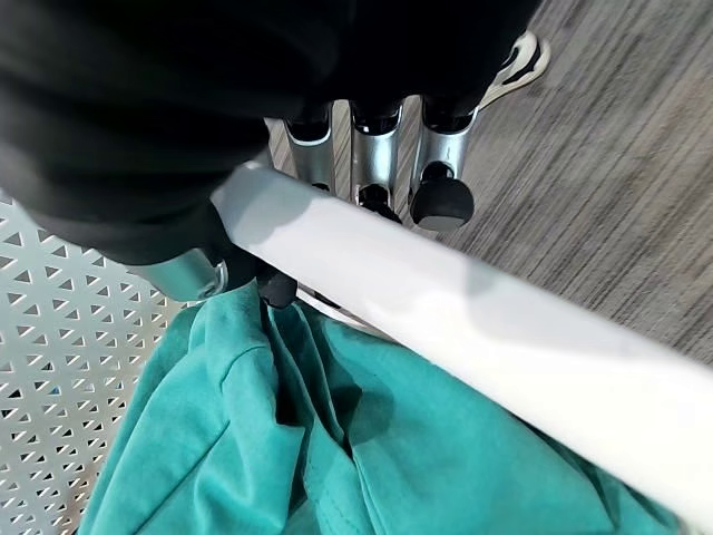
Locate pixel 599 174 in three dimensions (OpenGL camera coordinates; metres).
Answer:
(0.454, 0.189, -0.615)

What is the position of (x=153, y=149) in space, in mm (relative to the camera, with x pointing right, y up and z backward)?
(-25, 18, -48)

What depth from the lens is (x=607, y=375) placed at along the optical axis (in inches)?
2.40

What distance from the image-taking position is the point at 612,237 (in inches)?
23.50

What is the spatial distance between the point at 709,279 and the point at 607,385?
0.67 meters

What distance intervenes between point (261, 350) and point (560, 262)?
2.255 ft

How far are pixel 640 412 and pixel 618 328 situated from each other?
0.047 feet

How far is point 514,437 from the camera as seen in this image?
10.1cm

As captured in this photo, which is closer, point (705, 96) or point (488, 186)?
point (705, 96)

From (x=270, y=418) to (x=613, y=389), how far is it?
3.29 inches

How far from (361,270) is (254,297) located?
0.202 feet

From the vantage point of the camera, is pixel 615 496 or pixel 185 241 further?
pixel 615 496

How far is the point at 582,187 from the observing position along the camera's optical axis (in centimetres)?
63.2

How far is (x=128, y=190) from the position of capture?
5.2 centimetres

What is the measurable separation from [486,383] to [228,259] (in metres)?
0.07

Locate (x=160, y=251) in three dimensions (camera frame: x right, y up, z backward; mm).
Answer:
(-35, 6, -70)

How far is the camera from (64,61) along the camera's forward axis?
0.04m

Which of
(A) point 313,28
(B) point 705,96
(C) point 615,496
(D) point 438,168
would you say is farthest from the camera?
(B) point 705,96

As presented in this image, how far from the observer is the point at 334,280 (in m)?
0.08

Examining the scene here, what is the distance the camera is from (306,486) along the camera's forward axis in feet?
0.34

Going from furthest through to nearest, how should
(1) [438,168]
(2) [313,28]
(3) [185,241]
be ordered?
1. (1) [438,168]
2. (3) [185,241]
3. (2) [313,28]

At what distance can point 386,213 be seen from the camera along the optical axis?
0.15 m

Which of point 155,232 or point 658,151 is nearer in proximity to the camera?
point 155,232
